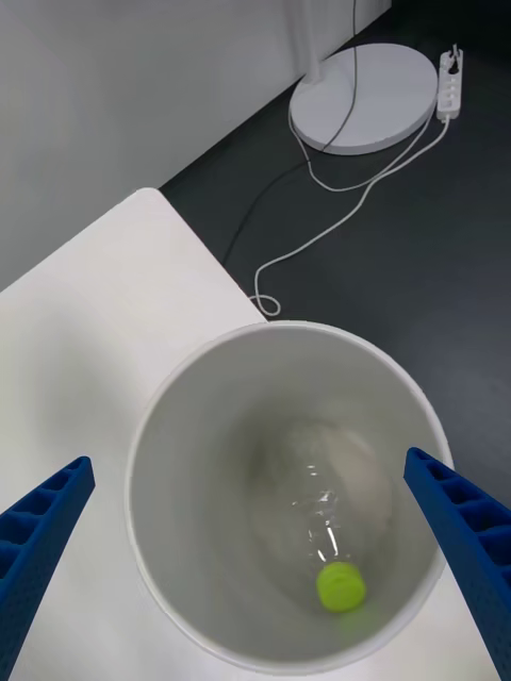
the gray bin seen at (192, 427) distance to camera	0.35 meters.
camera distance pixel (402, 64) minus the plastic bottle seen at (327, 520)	1.21 meters.
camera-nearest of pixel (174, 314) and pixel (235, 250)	Pixel (174, 314).
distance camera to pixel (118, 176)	1.63 meters.
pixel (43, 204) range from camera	1.51 meters.
